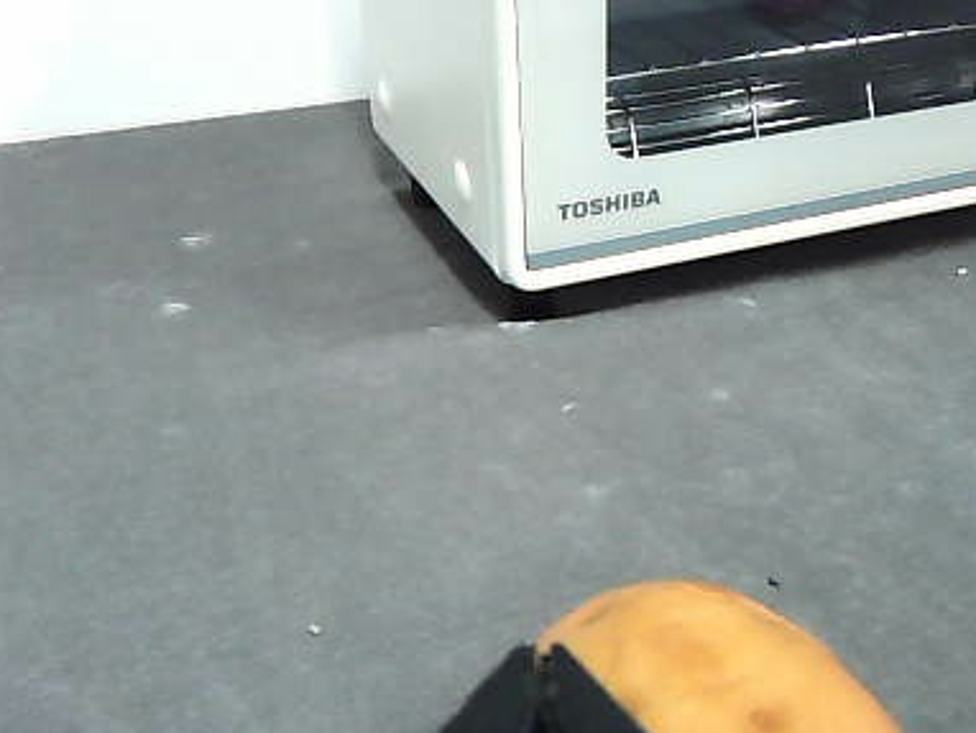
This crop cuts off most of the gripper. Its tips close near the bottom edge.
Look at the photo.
In the tool frame, the up-or-down offset from the tool line to the white oven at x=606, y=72 is 5.3 cm up.
Aligning the TCP with the white oven requires a shift to the right.
Looking down the gripper's axis, the fingertips are behind the white oven by 32.6 cm.
